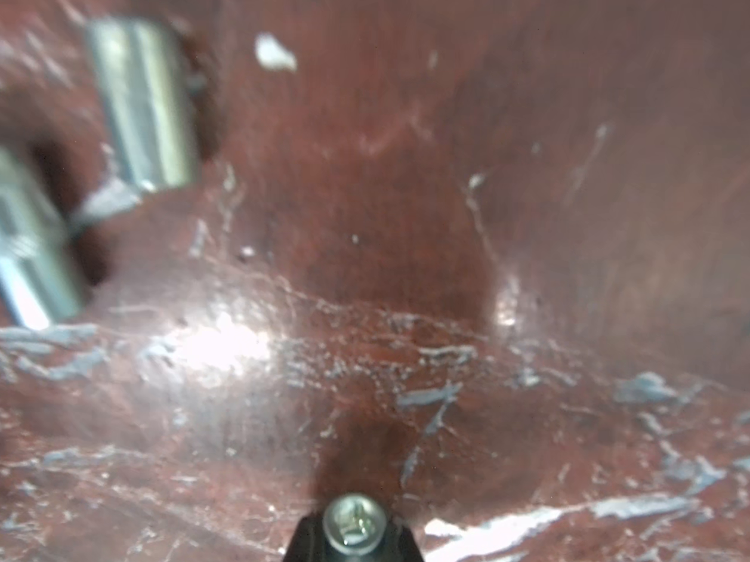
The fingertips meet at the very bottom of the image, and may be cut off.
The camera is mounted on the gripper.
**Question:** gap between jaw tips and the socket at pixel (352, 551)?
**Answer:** approximately 0.6cm

